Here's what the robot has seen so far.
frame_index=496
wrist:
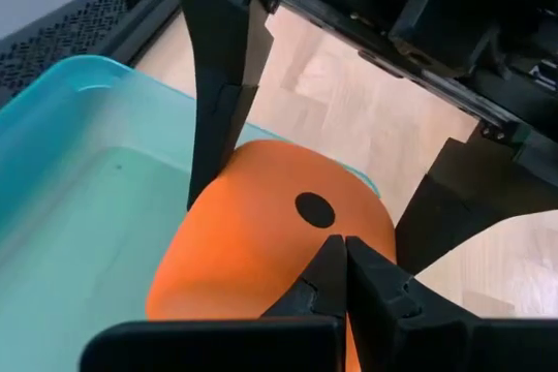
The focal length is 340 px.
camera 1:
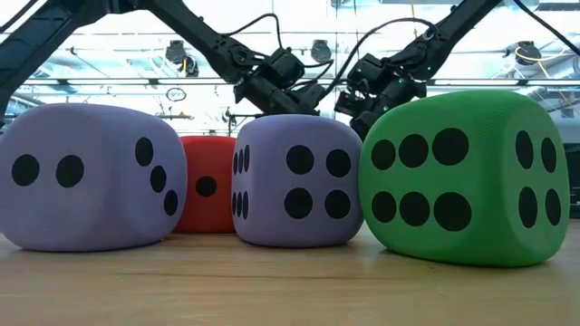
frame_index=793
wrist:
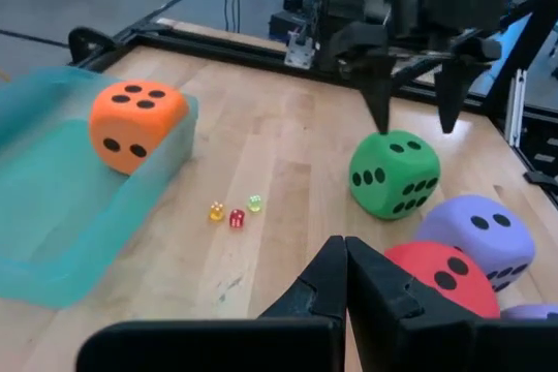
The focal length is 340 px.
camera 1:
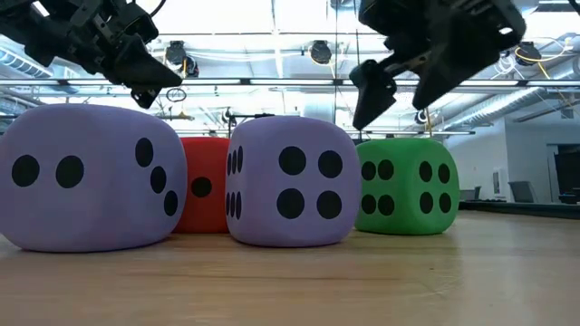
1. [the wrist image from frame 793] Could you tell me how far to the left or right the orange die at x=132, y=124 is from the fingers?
Roughly 18.4 centimetres to the left for the orange die at x=132, y=124.
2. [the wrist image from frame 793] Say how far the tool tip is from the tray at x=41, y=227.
The gap is 31.5 centimetres.
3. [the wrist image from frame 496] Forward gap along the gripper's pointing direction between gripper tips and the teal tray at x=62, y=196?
Roughly 6.5 centimetres ahead of the tips.
